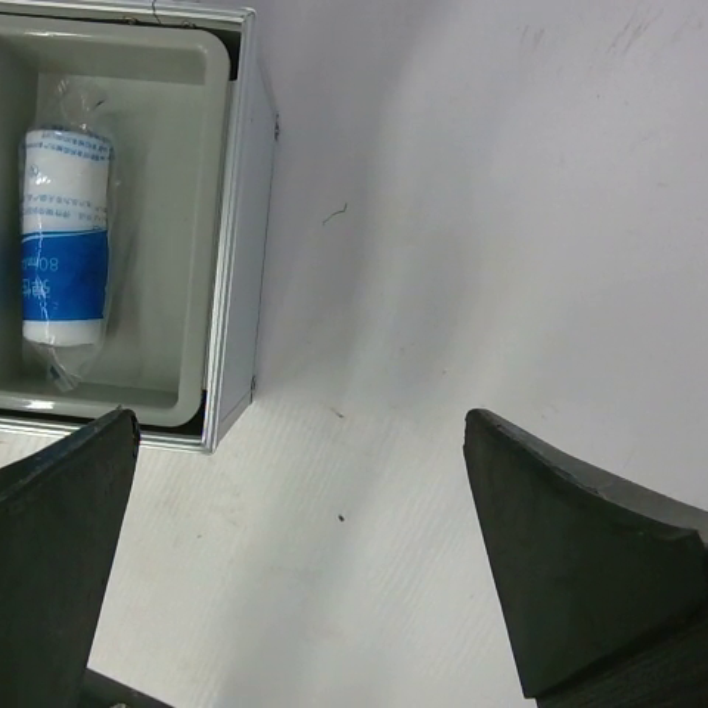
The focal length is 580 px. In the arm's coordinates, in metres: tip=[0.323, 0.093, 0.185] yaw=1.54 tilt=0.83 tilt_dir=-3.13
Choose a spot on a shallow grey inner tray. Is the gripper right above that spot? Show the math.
Shallow grey inner tray: at (157, 342)
Spot straight below the gripper: (314, 366)
Gap right in the image ≈ -0.068 m
Gap up in the image ≈ 0.016 m
Image right, in the arm's axes = (cos(yaw), sin(yaw)) = (cos(1.54), sin(1.54)) = (0.031, 1.000)
Image up, in the arm's axes = (-sin(yaw), cos(yaw)) = (-1.000, 0.031)
Move = gap right × image right + gap up × image up = -0.068 × (0.031, 1.000) + 0.016 × (-1.000, 0.031) = (-0.018, -0.068) m
New position = tip + move = (0.323, 0.093) + (-0.018, -0.068) = (0.305, 0.025) m
Length of the move = √((-0.018)² + (-0.068)²) = 0.070 m
Lined up (within 0.02 m)? 0.070 ≥ 0.02, so no
